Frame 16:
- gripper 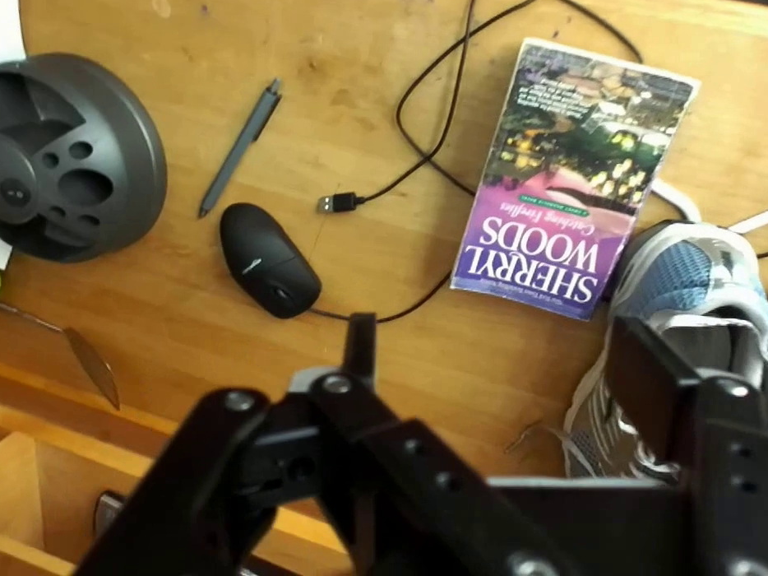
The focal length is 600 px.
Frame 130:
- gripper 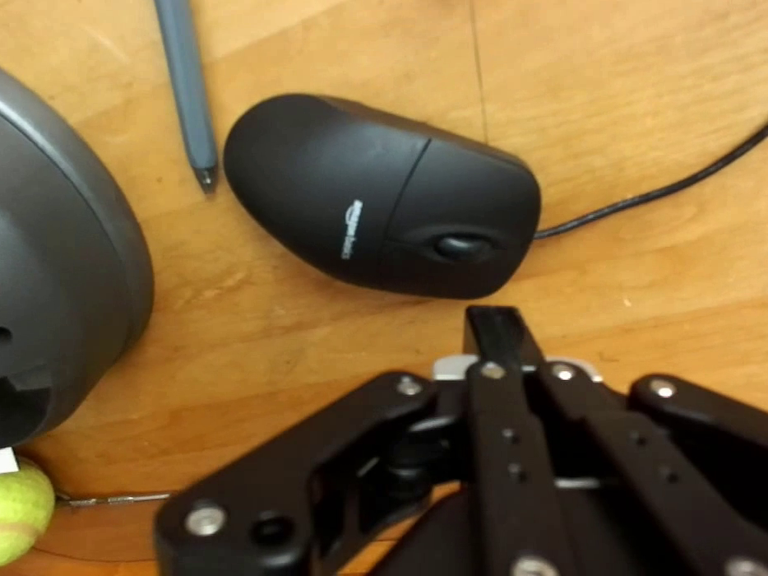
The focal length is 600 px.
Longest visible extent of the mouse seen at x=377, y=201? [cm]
Probably 10.5 cm.
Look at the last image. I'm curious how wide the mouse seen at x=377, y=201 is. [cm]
The mouse seen at x=377, y=201: about 5.8 cm.
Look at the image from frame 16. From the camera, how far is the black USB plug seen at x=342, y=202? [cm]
Close to 47.2 cm.
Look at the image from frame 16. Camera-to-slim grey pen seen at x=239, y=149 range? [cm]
The slim grey pen seen at x=239, y=149 sits about 48.0 cm away.
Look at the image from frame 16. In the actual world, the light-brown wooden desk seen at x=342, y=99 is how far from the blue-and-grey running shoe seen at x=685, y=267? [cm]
Estimated: 26.1 cm.
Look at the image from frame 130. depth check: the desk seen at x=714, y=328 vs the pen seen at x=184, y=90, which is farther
That's the desk.
